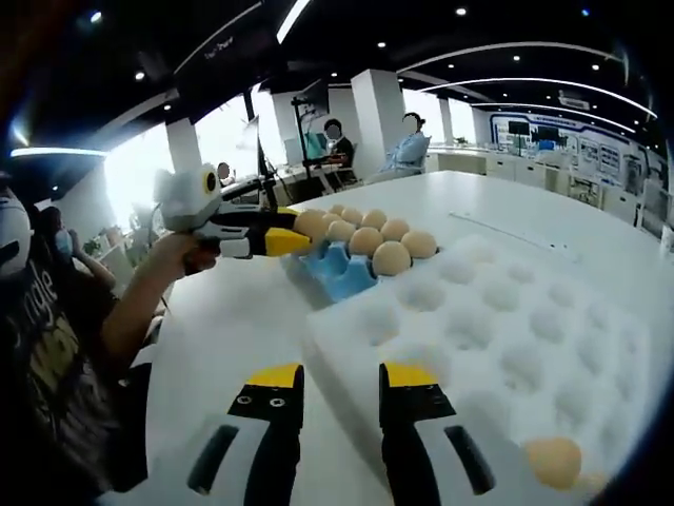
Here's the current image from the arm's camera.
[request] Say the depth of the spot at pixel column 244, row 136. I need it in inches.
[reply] 30.7
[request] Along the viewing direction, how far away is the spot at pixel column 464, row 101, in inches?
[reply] 200.7
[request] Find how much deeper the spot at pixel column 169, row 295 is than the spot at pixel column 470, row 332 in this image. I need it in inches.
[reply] 7.4
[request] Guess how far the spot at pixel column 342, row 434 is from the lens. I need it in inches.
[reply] 4.5
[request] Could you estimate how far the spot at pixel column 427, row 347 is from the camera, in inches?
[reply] 5.3
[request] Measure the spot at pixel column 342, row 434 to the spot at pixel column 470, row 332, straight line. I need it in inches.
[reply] 4.5
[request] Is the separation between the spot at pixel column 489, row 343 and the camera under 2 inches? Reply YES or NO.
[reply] NO.
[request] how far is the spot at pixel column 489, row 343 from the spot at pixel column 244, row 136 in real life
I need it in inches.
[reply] 40.2
